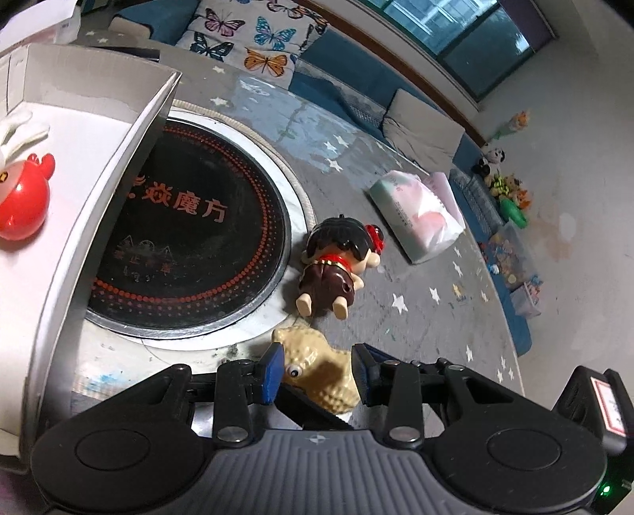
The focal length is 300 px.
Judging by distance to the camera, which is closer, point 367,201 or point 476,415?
point 476,415

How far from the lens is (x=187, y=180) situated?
0.237 m

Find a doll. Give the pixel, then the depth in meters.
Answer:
(337, 265), 0.218 meters

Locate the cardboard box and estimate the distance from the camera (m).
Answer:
(91, 206), 0.101 m

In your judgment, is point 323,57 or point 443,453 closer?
point 443,453

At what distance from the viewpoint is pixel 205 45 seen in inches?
37.84

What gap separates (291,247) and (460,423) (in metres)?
0.230

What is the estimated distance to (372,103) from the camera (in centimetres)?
165.0

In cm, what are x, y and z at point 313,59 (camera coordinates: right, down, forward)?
(-4.0, -129.6, 139.0)

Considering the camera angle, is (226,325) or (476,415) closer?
(476,415)

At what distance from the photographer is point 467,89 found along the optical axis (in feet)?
7.279

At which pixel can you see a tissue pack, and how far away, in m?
(419, 214), 0.352 m

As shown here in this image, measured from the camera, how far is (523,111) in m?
1.743

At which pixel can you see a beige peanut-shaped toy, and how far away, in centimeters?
(317, 370), 17.5 centimeters

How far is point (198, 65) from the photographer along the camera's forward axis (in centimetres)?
34.2

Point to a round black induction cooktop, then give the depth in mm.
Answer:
[186,237], 211 mm

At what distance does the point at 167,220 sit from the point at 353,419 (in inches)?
8.46

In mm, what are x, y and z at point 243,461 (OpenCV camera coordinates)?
(-16, 37, 51)

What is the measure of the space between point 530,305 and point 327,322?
1836mm

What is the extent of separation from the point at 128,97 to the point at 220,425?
0.933 feet

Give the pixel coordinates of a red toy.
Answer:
[23, 202]

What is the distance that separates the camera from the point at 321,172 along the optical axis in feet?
1.189

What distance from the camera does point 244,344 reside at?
197 millimetres
